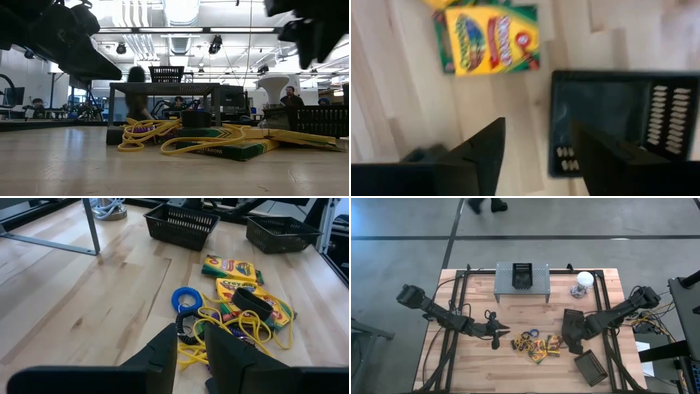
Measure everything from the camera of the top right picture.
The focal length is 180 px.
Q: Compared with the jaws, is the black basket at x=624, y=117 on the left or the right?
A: right
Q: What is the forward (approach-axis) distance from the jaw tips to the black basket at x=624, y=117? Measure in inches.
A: 4.5
